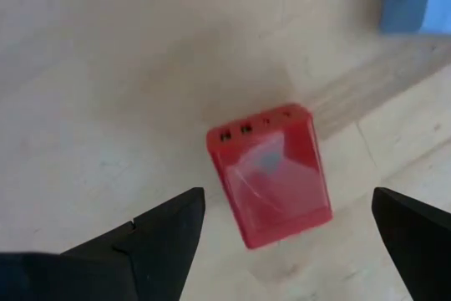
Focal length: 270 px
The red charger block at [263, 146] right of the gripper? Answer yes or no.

no

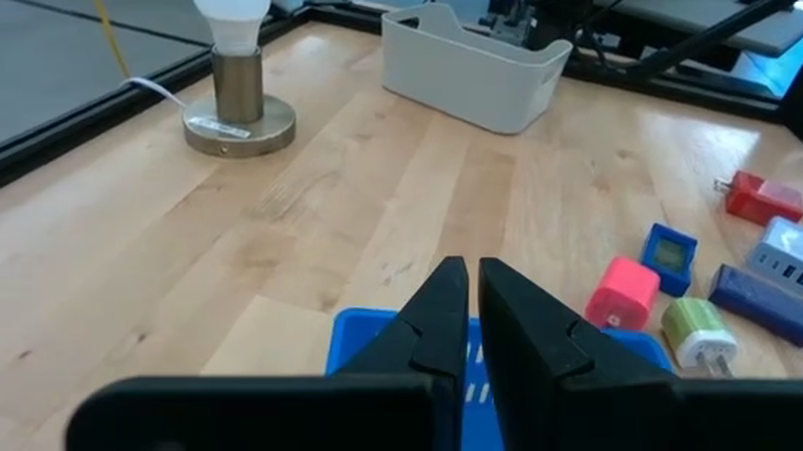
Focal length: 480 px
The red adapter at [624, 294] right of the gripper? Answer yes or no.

yes

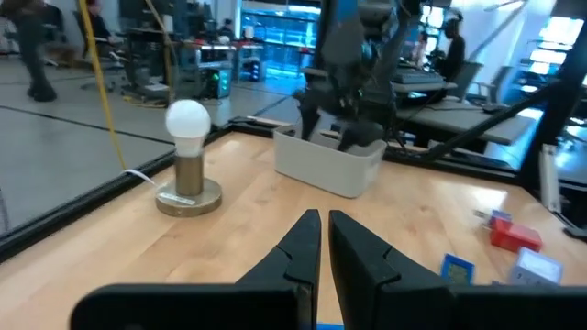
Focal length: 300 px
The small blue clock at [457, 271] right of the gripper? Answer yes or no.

yes

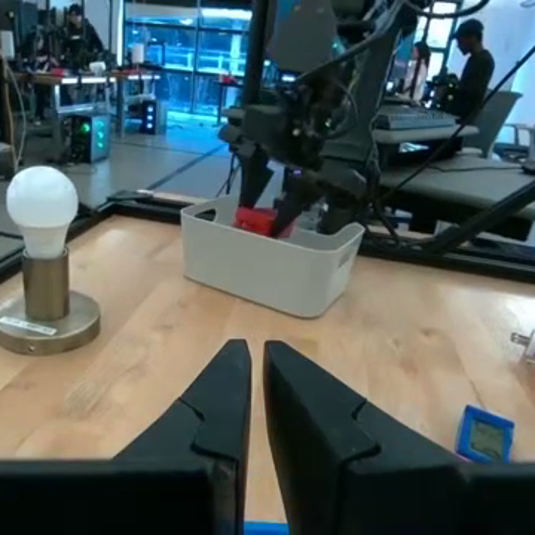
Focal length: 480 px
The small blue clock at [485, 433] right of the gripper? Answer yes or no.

yes

